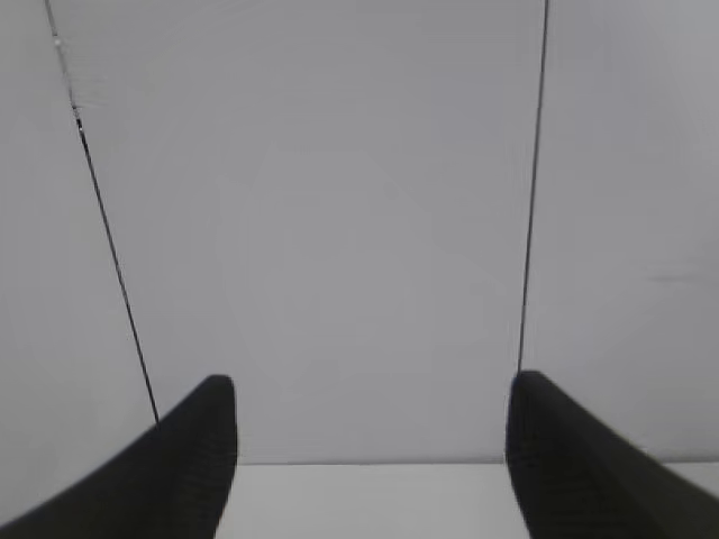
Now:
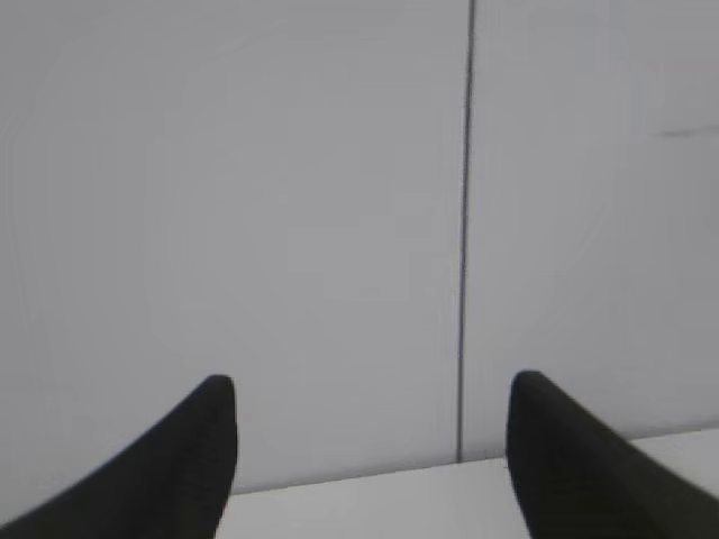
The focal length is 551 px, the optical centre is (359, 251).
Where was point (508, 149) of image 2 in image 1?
[545, 283]
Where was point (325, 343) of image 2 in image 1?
[423, 381]
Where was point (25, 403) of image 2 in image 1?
[245, 398]
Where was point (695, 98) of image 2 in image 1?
[668, 260]
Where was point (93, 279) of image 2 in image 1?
[295, 336]
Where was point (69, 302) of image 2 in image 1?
[279, 347]
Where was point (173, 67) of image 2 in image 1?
[355, 234]
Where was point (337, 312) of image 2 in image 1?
[432, 365]
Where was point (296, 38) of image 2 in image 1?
[424, 223]
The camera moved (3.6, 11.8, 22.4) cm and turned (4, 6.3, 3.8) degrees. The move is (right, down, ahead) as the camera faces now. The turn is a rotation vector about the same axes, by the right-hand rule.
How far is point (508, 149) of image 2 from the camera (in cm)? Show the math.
In image 1: (545, 283)
Lens distortion: small
Corrected for the turn = (545, 283) rotated by (-4, -6.3, -3.8) degrees = (483, 310)
Parallax in y = 310 - 149 = 161 px
Pixels from centre = 310 - 251 = 59 px
Depth = (focal length · move down - pixels from centre · move ahead) / parallax = (551 · 11.8 - 59 · 22.4) / 161 = (6501.8 - 1321.6) / 161 = 5180.2 / 161 = 32.2 cm
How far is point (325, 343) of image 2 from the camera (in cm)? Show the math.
In image 1: (423, 381)
Lens distortion: small
Corrected for the turn = (423, 381) rotated by (-4, -6.3, -3.8) degrees = (373, 419)
Parallax in y = 419 - 343 = 76 px
Pixels from centre = 419 - 251 = 168 px
Depth = (focal length · move down - pixels from centre · move ahead) / parallax = (551 · 11.8 - 168 · 22.4) / 76 = (6501.8 - 3763.2) / 76 = 2738.6 / 76 = 36.0 cm
